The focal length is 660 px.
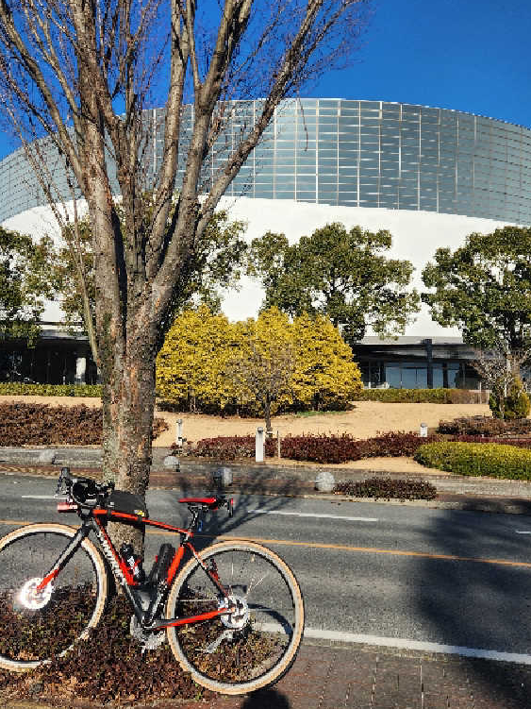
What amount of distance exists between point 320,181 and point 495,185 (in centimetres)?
2289

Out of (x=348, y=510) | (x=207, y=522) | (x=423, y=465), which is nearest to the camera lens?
(x=207, y=522)

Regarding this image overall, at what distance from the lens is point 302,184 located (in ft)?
228

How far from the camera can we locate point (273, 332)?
28370mm

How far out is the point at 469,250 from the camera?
116 ft

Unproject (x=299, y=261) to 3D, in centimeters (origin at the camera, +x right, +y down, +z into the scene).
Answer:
(202, -551, 3917)

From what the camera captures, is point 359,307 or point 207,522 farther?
point 359,307

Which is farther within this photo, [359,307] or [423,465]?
[359,307]

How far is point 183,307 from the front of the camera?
33.9 meters

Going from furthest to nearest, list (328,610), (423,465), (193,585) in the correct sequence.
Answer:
(423,465), (328,610), (193,585)

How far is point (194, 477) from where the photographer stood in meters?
15.1

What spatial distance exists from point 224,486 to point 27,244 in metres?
26.8

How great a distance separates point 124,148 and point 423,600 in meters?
5.01

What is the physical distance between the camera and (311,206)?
68.6 m

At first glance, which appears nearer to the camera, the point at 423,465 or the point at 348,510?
the point at 348,510

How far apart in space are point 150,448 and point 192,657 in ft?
4.56

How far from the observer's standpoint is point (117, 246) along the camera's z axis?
5213 mm

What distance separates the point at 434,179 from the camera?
242 feet

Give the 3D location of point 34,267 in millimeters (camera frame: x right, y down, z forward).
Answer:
(-12332, -4655, 35311)

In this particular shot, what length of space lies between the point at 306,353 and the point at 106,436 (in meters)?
25.5

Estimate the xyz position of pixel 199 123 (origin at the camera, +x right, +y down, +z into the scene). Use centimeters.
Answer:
(-52, -180, 507)

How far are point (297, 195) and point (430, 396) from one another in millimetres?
37678

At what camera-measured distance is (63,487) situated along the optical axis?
15.1 feet
